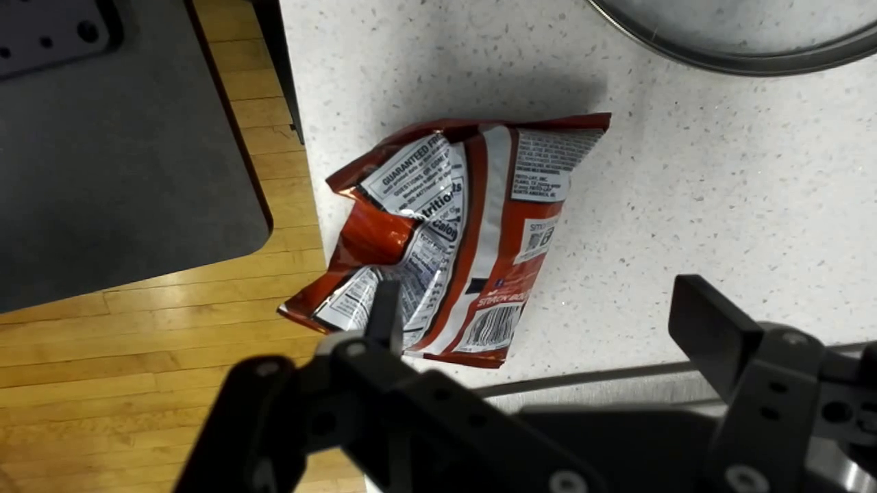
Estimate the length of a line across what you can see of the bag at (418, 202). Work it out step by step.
Actual size ≈ 10.7 cm
Opposite edges: (341, 168), (544, 259)
Size in pixels = √((544 − 341)² + (259 − 168)²) = 222 px
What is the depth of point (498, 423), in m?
0.08
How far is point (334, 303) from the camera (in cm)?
23.1
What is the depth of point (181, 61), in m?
0.32
